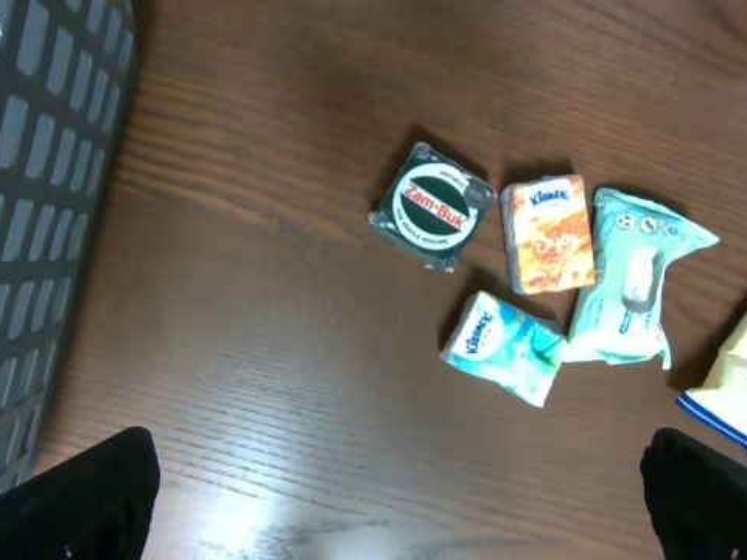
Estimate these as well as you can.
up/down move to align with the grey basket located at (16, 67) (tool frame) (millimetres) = 62 up
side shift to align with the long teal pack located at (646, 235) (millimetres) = 167 to the right
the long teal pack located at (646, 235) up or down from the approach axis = down
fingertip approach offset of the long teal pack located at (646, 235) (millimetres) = 243
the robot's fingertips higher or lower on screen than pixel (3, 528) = higher
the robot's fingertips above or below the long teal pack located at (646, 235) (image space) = below
